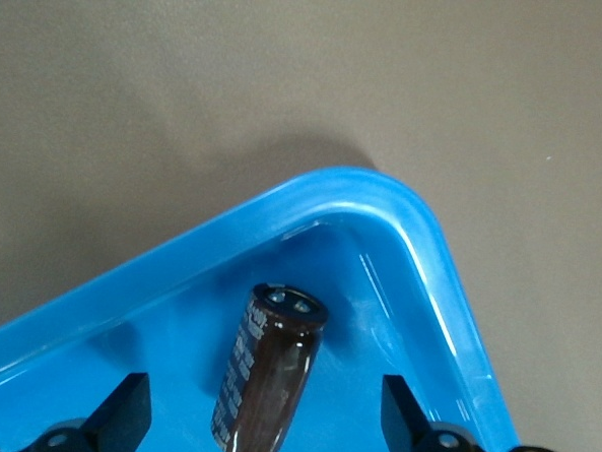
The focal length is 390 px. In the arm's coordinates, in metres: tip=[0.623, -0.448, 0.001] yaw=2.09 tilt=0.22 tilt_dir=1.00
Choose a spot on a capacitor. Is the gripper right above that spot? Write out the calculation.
Capacitor: at (268, 382)
Spot straight below the gripper: (265, 396)
Offset right in the picture ≈ 0.001 m
Offset up in the picture ≈ 0.024 m
Picture right, in the arm's axes = (cos(yaw), sin(yaw)) = (cos(2.09), sin(2.09)) = (-0.496, 0.868)
Picture up, in the arm's axes = (-sin(yaw), cos(yaw)) = (-0.868, -0.496)
Move = offset right × picture right + offset up × picture up = 0.001 × (-0.496, 0.868) + 0.024 × (-0.868, -0.496) = (-0.021, -0.011) m
Goal = tip + move = (0.623, -0.448) + (-0.021, -0.011) = (0.602, -0.459) m
Distance to move = √((-0.021)² + (-0.011)²) = 0.024 m
Lined up (within 0.02 m)? 0.024 ≥ 0.02, so no
